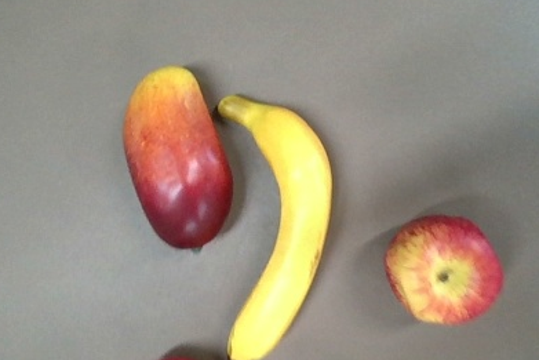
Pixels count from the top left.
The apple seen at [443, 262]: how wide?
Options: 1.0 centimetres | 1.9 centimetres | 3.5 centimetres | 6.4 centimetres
6.4 centimetres
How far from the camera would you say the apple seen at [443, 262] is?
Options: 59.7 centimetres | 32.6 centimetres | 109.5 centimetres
32.6 centimetres
